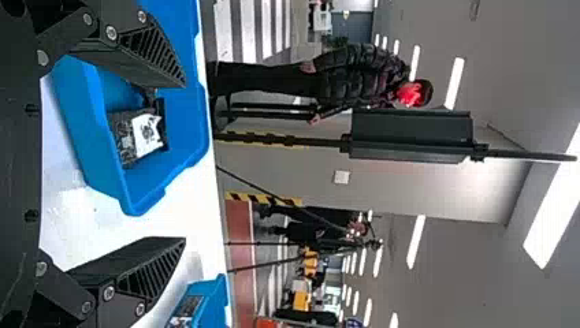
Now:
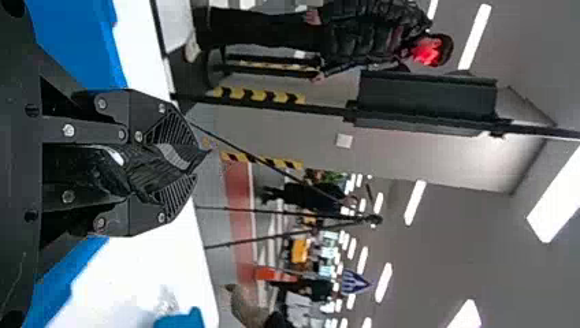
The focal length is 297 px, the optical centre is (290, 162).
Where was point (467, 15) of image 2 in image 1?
[445, 68]
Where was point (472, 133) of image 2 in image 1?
[456, 160]
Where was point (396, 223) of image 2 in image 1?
[398, 268]
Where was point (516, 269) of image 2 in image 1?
[521, 300]
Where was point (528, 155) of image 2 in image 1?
[514, 184]
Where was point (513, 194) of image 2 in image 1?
[508, 225]
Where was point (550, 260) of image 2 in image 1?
[551, 285]
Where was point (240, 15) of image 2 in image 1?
[242, 67]
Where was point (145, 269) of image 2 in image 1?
[184, 233]
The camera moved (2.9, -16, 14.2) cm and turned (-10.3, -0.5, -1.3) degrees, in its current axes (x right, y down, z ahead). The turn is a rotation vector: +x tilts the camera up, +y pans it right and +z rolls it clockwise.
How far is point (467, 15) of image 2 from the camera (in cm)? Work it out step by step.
Same point in image 1: (445, 68)
Lens distortion: small
Without the rotation = (445, 68) rotated by (10.3, 0.5, 1.3) degrees = (463, 8)
Disparity in y = 8 - 15 = -7 px, too small to triangulate
Depth ~ 400.7 cm
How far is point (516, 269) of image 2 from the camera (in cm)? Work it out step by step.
Same point in image 1: (521, 300)
Lens distortion: small
Without the rotation = (521, 300) rotated by (10.3, 0.5, 1.3) degrees = (508, 245)
Disparity in y = 245 - 269 = -24 px
Pixels from centre = 245 - 162 = 83 px
Depth = (focal length * move down - pixels from centre * move ahead) / disparity = (297 * (-16) - 83 * 14.2) / (-24) = (-4752 - 1178.6) / (-24) = -5930.6 / (-24) = 247.1 cm
